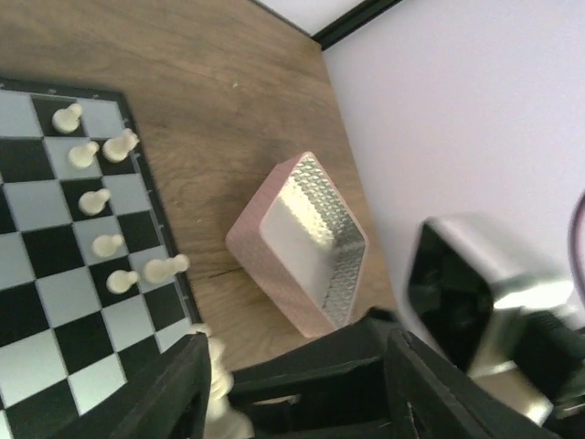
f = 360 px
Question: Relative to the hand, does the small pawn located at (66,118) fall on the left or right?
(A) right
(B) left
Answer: B

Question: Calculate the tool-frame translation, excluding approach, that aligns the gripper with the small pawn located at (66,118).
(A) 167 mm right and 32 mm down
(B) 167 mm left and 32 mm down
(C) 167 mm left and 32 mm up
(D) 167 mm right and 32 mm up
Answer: C

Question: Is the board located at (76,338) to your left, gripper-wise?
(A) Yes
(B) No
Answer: A

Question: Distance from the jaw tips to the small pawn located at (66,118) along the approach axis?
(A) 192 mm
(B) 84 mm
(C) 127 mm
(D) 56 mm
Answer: A

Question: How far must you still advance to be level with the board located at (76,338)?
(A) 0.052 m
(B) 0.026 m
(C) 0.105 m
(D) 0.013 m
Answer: C

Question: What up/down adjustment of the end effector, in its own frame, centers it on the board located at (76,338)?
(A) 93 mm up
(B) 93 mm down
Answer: B

